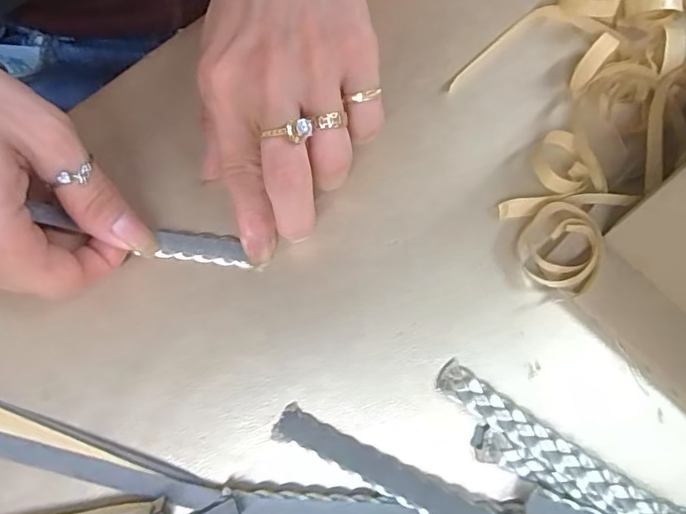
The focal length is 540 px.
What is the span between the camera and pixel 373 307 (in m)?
0.236

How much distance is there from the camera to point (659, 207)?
0.197m

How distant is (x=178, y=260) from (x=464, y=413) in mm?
139

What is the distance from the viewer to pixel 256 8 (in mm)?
203

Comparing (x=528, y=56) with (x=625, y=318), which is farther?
(x=528, y=56)

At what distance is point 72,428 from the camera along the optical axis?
0.229m

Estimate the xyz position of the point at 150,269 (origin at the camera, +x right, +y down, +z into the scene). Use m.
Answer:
(-0.086, 0.004, 0.246)

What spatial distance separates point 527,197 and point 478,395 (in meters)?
0.087

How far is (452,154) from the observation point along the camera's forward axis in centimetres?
25.1

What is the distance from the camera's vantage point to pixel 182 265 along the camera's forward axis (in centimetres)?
24.6

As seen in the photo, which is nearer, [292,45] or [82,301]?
[292,45]

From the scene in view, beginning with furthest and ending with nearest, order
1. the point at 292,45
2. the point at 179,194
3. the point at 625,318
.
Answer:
the point at 179,194 → the point at 625,318 → the point at 292,45

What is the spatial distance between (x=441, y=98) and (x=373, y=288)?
0.098 m

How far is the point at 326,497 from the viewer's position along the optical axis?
219 mm

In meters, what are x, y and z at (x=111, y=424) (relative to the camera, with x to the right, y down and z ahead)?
(-0.094, 0.067, 0.229)

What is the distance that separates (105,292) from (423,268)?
141 millimetres

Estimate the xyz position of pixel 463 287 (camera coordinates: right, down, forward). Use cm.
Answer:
(5.2, 1.2, 23.7)

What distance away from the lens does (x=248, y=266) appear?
0.794ft

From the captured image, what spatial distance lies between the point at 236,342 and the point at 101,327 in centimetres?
6.0

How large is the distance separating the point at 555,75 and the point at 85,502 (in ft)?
0.912

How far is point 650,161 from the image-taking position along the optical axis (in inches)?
8.91

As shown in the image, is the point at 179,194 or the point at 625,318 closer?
the point at 625,318

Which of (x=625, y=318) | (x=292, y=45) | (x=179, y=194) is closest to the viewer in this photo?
(x=292, y=45)
